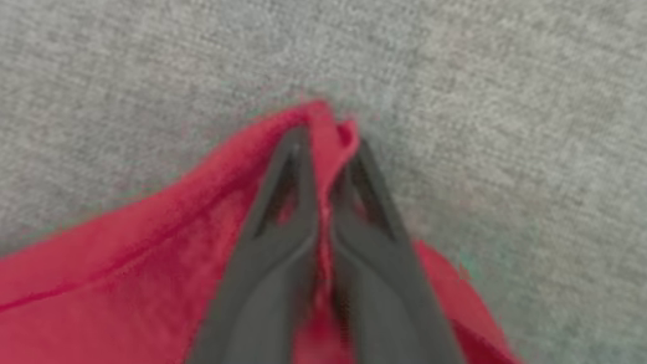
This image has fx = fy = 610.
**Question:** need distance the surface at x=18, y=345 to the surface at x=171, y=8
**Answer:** 2.5 inches

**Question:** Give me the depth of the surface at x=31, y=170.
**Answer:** 4.1 inches

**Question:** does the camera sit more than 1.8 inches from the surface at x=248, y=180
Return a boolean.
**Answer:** true

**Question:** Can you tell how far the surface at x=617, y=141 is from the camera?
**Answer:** 3.8 inches

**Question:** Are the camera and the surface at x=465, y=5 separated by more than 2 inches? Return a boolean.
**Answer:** true

